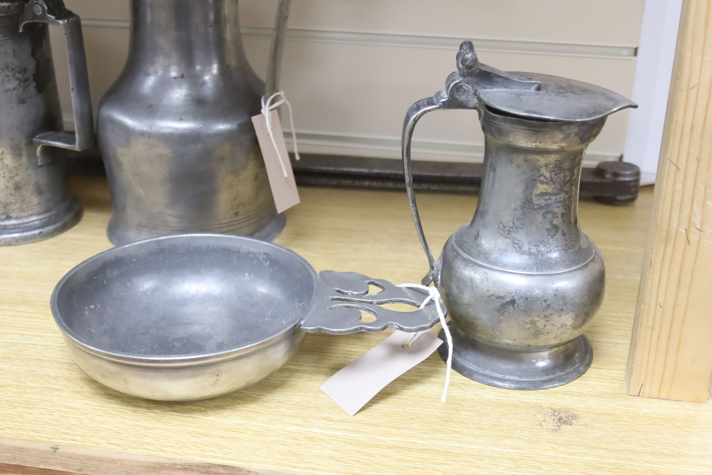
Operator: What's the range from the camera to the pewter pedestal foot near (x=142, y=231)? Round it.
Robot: 67 cm
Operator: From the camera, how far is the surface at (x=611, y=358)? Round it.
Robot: 58 cm
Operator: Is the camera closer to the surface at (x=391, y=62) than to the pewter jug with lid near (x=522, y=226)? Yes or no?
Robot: No
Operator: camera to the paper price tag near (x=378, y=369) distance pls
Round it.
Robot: 55 cm
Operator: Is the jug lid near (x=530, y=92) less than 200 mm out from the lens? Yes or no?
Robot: No
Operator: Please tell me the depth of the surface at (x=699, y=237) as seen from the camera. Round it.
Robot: 50 cm
